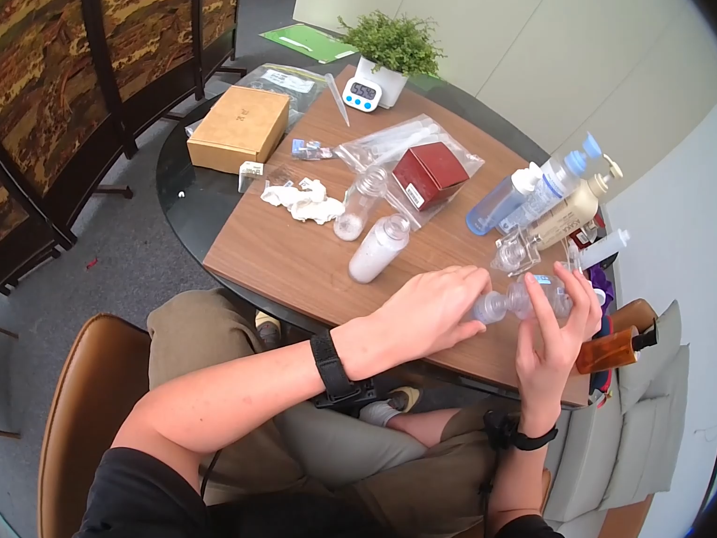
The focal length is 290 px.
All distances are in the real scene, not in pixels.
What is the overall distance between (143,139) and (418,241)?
4.557 feet

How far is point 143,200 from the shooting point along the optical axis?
3.028ft

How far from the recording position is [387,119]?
1.703ft

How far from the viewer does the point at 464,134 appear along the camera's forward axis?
616 mm

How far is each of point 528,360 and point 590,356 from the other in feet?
1.153

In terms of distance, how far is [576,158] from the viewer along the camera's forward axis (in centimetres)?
31.6

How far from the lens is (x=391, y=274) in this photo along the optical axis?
38.5cm

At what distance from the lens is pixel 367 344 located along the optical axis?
26.4 cm

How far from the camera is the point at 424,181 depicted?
44.3 centimetres

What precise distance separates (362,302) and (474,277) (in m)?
0.140

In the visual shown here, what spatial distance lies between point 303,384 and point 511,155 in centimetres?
76.8

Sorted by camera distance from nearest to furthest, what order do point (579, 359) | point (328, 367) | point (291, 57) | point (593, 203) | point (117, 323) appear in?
point (328, 367)
point (117, 323)
point (593, 203)
point (579, 359)
point (291, 57)

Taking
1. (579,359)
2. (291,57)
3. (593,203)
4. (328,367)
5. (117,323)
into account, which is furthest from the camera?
(291,57)

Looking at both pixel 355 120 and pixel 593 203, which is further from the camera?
pixel 355 120

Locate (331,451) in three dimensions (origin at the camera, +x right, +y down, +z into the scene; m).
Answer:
(-0.049, 0.385, 0.519)

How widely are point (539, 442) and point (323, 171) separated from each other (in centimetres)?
49.4

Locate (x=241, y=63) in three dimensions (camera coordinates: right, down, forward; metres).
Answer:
(-0.765, -1.396, 1.460)

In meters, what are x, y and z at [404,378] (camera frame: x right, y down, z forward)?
(0.158, 0.368, 0.922)

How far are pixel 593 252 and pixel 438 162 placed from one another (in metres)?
0.481

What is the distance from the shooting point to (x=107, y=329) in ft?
0.874

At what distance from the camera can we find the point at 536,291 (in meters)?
0.251

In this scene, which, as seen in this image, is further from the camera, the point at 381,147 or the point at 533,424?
the point at 381,147

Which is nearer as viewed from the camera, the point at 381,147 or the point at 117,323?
the point at 117,323
